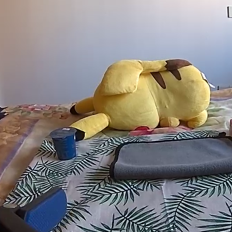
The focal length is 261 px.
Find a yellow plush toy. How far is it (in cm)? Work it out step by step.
Pixel: (149, 102)
Edges: (137, 59), (144, 128)
Size in the image = √((144 − 137)² + (128 − 59)²) = 69 px
Physical size ≈ 21.7 cm
Distance = focal length × physical size / size in the image = 261 × 21.7 / 69 = 82.1 cm
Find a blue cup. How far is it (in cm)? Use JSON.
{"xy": [64, 144], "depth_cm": 58.7}
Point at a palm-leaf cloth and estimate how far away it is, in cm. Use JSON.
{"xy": [135, 223], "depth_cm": 39.4}
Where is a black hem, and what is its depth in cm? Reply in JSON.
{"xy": [112, 165], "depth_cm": 52.4}
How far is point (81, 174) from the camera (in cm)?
54.3
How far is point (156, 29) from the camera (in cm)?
167.0
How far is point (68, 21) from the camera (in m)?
1.607
